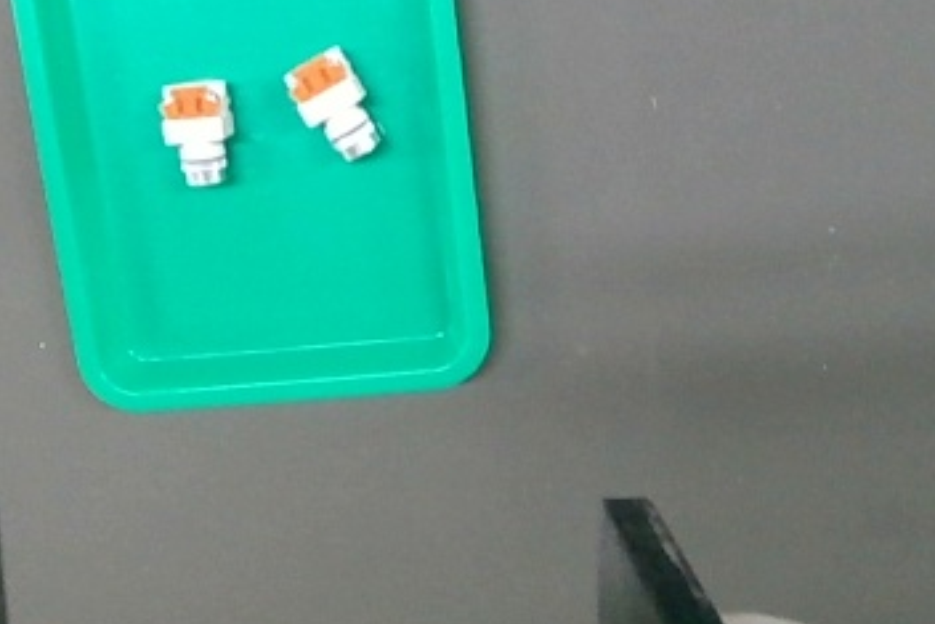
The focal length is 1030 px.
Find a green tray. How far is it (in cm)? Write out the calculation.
Pixel: (317, 277)
Endpoints: (40, 159), (464, 102)
Size in pixels = sqrt((464 - 40)^2 + (159 - 102)^2) = 428 px
Real size ≈ 26.4 cm
Depth = focal length * real size / size in pixels = 1030 * 26.4 / 428 = 63.5 cm
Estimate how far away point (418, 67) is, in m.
0.627
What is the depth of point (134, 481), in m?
0.702
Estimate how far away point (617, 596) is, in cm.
14.0
